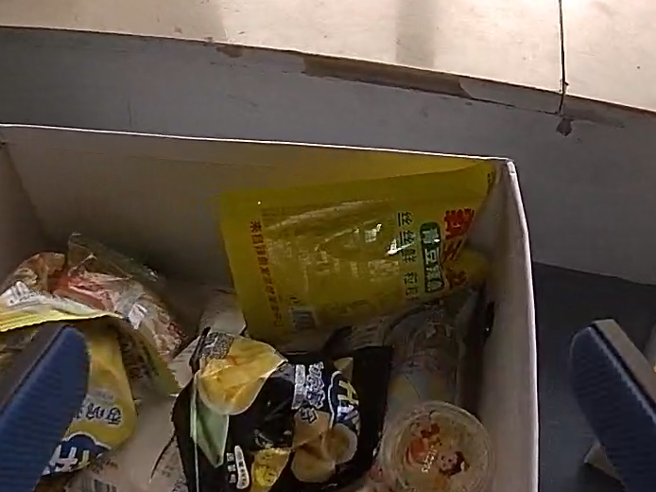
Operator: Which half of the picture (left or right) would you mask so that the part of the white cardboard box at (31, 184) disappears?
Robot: Left
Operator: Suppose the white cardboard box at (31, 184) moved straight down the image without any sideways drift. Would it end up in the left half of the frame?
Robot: Yes
